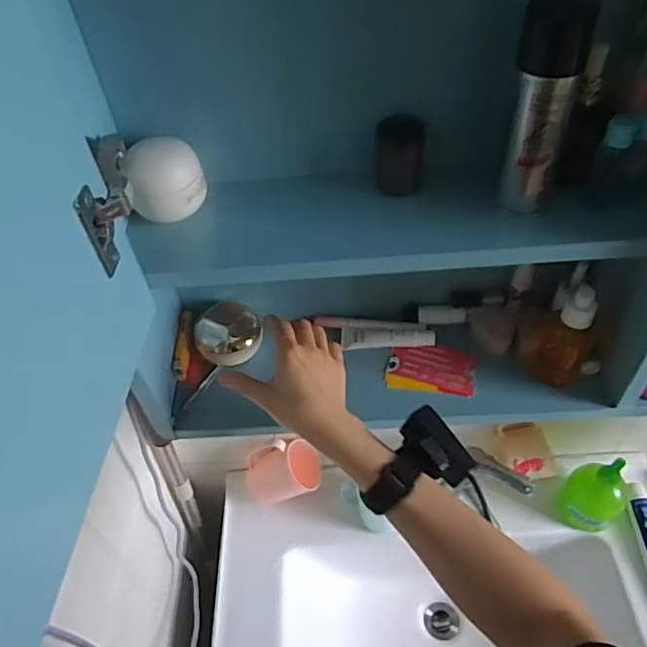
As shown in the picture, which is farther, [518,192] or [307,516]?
[307,516]

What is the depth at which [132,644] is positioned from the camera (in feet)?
2.355

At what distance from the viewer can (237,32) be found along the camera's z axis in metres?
0.499

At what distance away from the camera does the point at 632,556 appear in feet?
2.741

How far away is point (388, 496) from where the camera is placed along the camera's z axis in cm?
45.9

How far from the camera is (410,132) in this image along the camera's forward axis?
445 millimetres

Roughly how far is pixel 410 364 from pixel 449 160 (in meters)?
0.220

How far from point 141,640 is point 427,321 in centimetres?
56.1

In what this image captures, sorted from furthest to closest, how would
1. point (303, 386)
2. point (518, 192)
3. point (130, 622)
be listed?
point (130, 622), point (303, 386), point (518, 192)

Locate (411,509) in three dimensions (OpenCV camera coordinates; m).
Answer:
(0.071, 0.151, 0.452)

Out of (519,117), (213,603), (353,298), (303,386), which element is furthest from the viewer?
(213,603)

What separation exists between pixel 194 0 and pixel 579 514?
836 mm

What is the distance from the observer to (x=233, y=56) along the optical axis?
0.503m

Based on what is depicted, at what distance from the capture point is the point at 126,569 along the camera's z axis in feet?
2.380

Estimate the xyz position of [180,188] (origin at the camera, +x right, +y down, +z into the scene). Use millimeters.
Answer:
(-115, -109, 447)

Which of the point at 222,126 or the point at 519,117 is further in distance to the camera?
the point at 222,126

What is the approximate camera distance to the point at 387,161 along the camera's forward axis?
0.464 meters

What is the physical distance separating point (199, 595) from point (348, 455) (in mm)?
519

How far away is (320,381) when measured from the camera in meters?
0.503

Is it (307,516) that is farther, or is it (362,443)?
(307,516)

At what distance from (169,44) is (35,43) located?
109mm

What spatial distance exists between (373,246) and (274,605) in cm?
60.2

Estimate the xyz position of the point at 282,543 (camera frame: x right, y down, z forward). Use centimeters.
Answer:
(-6.4, 34.6, 88.0)
